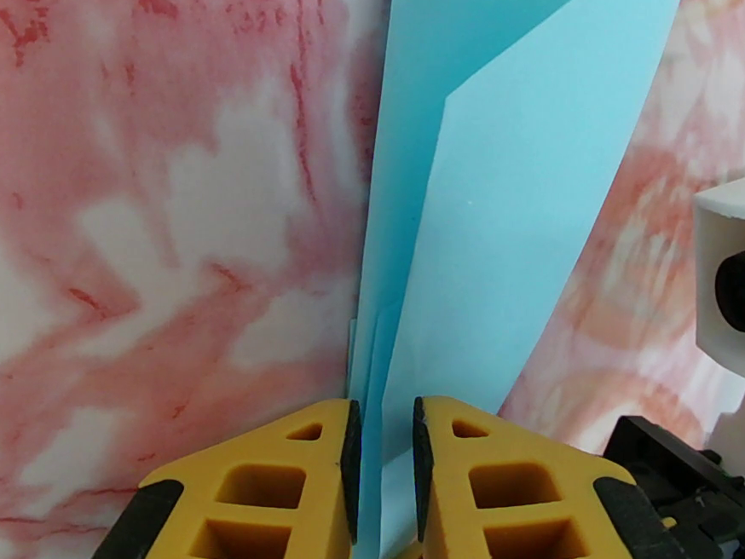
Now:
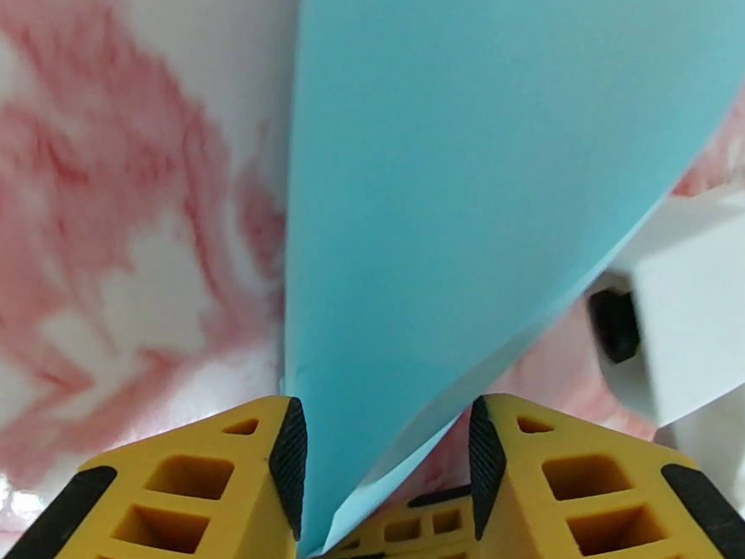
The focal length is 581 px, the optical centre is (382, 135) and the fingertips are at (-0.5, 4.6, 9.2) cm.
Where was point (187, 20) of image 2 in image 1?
out of view
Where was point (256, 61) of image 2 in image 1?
out of view
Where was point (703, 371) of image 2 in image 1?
out of view
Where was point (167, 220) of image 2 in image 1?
[267, 87]
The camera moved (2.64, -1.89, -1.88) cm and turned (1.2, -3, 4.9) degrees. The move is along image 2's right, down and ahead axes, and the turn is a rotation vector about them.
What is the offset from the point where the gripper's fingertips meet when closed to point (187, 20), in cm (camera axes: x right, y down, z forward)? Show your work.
In image 1: out of view, so can't triangulate
Depth: about 9.8 cm
Right of the camera: about -3.5 cm
Down from the camera: about -2.1 cm
Offset = (right, down, depth) - fingertips = (-3.5, -2.1, 9.8) - (-0.5, 4.6, 9.2) = (-3.0, -6.7, 0.6) cm
Between the fingers? no
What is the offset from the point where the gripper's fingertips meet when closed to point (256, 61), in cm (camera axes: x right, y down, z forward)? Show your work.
In image 1: out of view, so can't triangulate
Depth: about 10.8 cm
Right of the camera = (x - centre x) * depth / focal length = (256 - 382) * 10.8 / 581 = -2.3 cm
Down from the camera = (y - centre y) * depth / focal length = (61 - 135) * 10.8 / 581 = -1.4 cm
Offset = (right, down, depth) - fingertips = (-2.3, -1.4, 10.8) - (-0.5, 4.6, 9.2) = (-1.8, -6.0, 1.6) cm
Between the fingers? no
